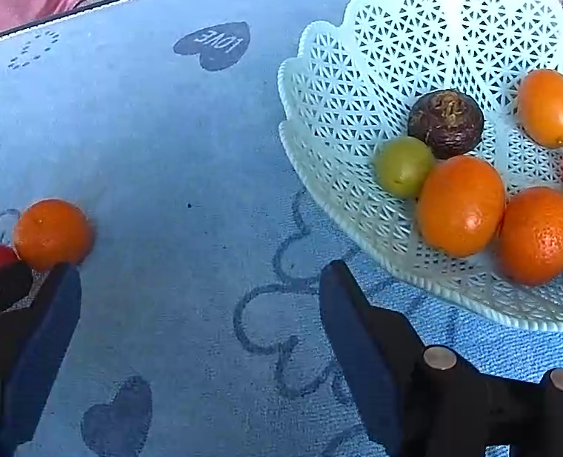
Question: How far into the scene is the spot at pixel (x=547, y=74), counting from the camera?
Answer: 20.1 cm

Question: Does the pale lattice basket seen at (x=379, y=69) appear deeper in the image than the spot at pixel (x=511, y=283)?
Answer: yep

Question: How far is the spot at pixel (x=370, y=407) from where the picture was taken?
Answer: 8.8 cm

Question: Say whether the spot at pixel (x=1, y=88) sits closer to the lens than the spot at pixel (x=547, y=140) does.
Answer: nope

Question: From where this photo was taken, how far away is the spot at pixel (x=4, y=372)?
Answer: 6.9 cm

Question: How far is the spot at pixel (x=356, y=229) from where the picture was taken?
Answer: 13.6 cm

